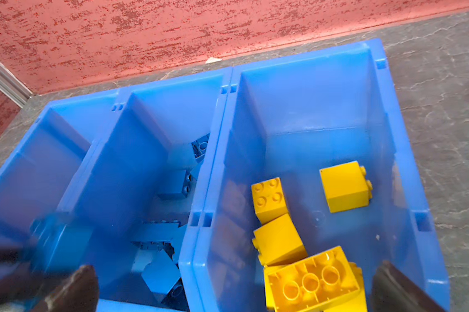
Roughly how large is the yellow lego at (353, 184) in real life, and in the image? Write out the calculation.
True span ≈ 4.4 cm
Opposite edges: (324, 191), (370, 181)
Span in the image = √((370 − 324)² + (191 − 181)²) = 47 px
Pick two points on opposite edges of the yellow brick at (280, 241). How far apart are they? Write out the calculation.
True span ≈ 4.0 cm
Opposite edges: (258, 252), (297, 234)
Span in the image = √((297 − 258)² + (252 − 234)²) = 43 px
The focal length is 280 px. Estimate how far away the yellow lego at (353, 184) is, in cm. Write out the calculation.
Distance from the camera = focal length × true span ÷ span in the image = 280 × 4.4 ÷ 47 = 26.2 cm
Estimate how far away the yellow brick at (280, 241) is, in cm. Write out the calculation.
Distance from the camera = focal length × true span ÷ span in the image = 280 × 4.0 ÷ 43 = 26.0 cm
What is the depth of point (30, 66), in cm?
70.2
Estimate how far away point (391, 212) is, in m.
0.23
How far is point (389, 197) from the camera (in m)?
0.23
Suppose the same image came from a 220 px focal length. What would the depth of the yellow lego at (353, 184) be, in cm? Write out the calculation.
Distance from the camera = focal length × true span ÷ span in the image = 220 × 4.4 ÷ 47 = 20.6 cm
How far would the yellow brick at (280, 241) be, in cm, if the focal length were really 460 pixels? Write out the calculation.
Distance from the camera = focal length × true span ÷ span in the image = 460 × 4.0 ÷ 43 = 42.8 cm
